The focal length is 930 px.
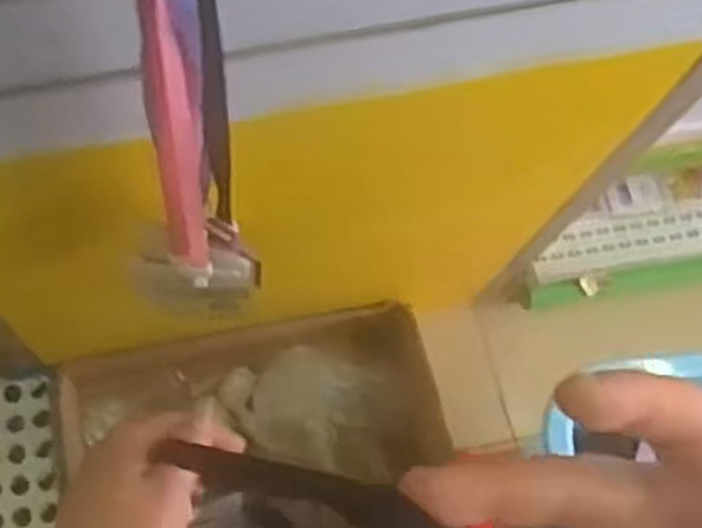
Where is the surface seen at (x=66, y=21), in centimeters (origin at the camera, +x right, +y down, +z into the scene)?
(-20.0, -17.0, 61.9)

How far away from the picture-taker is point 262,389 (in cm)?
135.8

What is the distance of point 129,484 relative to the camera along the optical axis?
17.98 inches

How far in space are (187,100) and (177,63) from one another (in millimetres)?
29

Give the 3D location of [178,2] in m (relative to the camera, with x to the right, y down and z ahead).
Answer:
(-0.072, -0.108, 0.370)

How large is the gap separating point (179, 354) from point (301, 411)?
0.630 ft

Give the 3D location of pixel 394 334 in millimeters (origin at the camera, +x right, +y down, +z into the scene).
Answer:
(55, 95, 1332)

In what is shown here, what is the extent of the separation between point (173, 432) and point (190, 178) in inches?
5.57

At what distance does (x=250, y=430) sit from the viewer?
1354 mm

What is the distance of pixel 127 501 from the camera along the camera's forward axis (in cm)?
45.5

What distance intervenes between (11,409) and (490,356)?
705 mm

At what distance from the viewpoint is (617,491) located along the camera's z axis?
0.276 m

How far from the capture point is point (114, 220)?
1.120 metres

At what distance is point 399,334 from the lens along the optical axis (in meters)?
1.331

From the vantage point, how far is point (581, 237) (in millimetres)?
1391

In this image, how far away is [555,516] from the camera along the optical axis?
0.272 meters

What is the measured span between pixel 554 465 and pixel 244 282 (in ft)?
1.603

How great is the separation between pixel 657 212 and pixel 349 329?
482 mm
